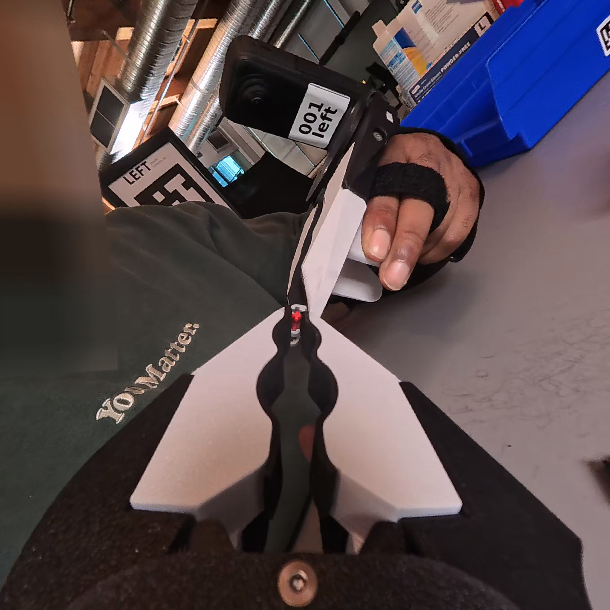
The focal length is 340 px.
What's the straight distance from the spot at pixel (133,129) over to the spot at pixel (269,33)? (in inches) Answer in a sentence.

A string stretched from the spot at pixel (133,129) to the spot at pixel (269,33) would measure 104.9 inches.

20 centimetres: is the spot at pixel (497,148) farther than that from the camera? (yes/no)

Yes.

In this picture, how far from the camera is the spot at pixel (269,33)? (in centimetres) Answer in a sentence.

The range from the camera to the spot at pixel (269,33) is 540.6 centimetres.

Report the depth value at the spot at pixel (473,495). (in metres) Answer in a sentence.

Along the camera's viewing axis, the spot at pixel (473,495) is 0.062 metres out.

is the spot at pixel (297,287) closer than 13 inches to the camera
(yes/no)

Yes.

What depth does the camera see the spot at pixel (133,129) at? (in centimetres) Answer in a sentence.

The depth of the spot at pixel (133,129) is 414.5 centimetres.

